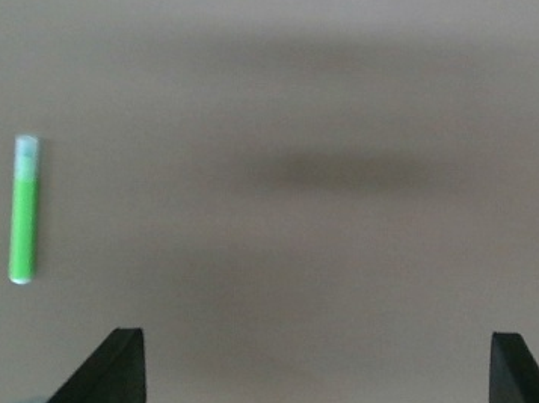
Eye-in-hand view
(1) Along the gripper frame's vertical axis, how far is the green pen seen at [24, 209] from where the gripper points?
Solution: down by 4 cm
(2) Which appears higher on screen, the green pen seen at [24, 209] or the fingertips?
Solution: the green pen seen at [24, 209]
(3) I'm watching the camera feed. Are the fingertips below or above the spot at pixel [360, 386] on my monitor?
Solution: above
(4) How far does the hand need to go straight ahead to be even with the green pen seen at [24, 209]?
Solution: about 33 cm
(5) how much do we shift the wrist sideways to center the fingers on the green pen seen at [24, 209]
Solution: left by 27 cm
